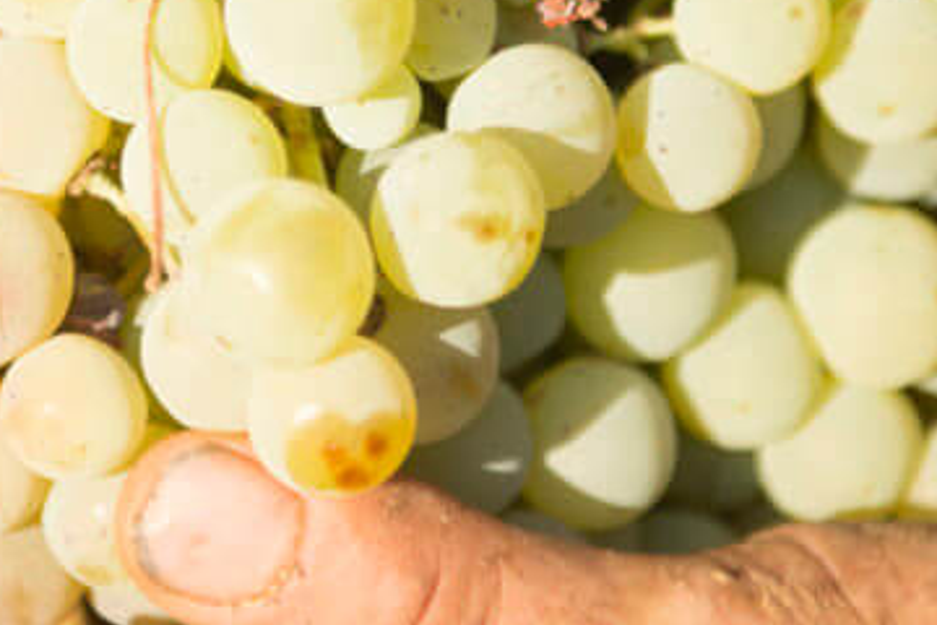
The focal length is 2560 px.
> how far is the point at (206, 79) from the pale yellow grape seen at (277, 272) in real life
approximately 2.6 centimetres
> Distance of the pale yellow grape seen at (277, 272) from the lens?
approximately 21.2 centimetres
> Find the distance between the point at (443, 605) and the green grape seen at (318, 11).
approximately 5.5 centimetres
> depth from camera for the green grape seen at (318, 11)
approximately 21.9 centimetres
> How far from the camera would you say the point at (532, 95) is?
approximately 23.1 centimetres
